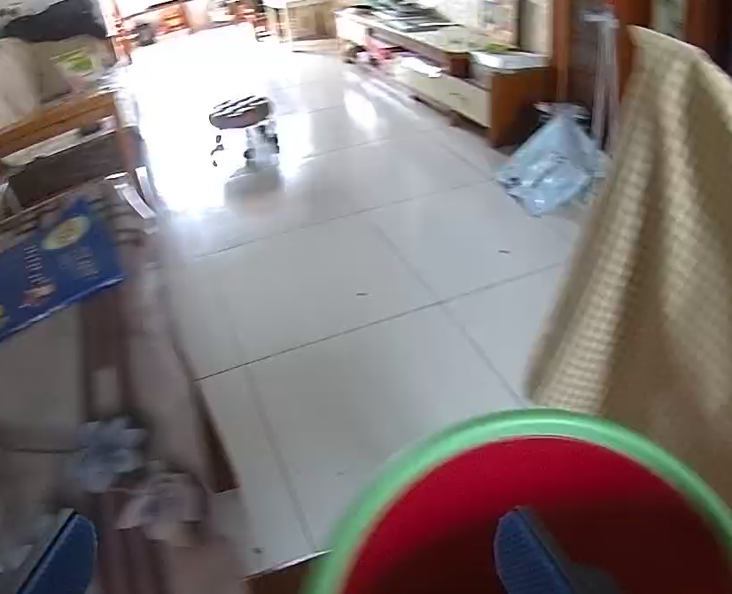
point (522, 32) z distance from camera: 96 inches
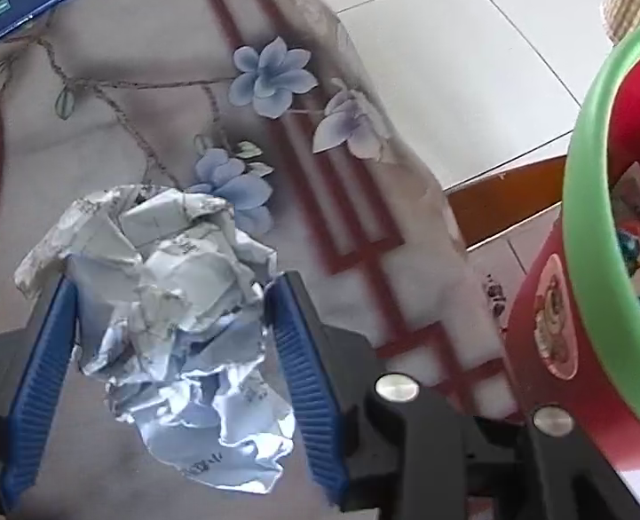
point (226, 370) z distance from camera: 5 inches
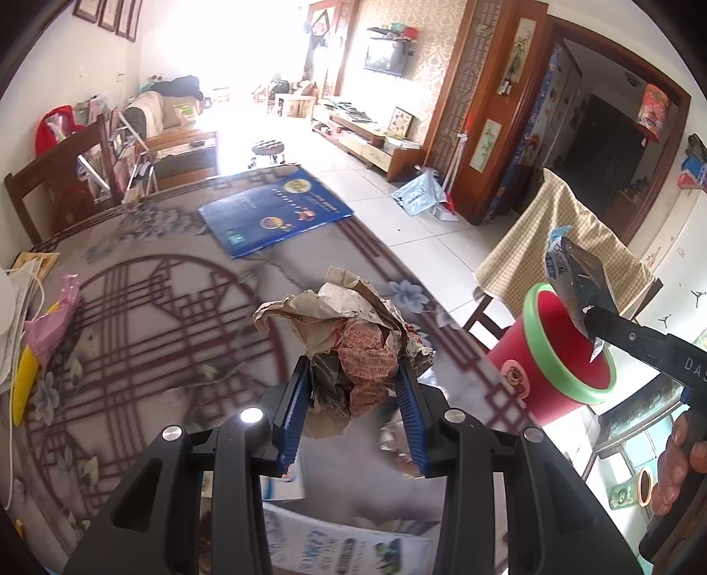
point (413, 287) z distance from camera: 16 inches
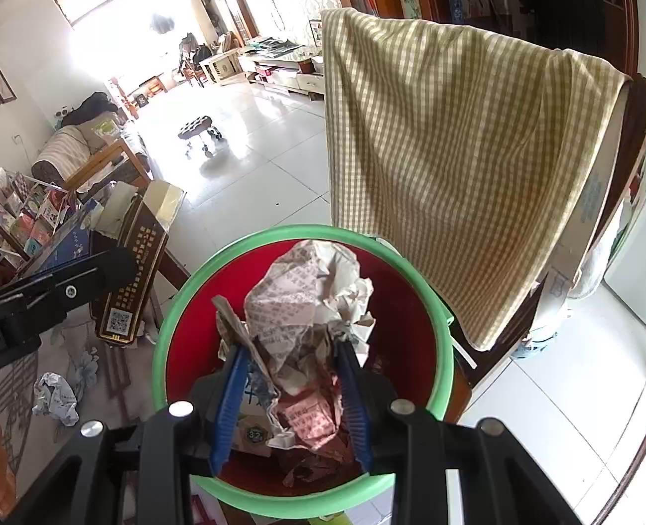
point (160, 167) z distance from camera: 95 inches
